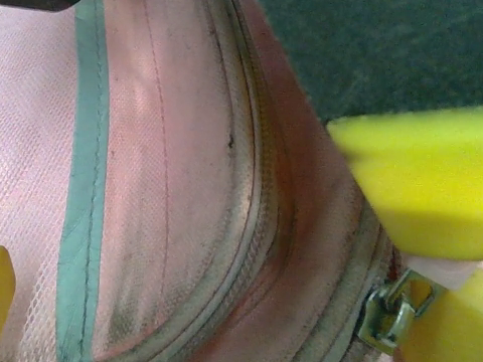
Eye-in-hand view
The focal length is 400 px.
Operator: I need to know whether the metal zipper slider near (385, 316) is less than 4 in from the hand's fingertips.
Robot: Yes.
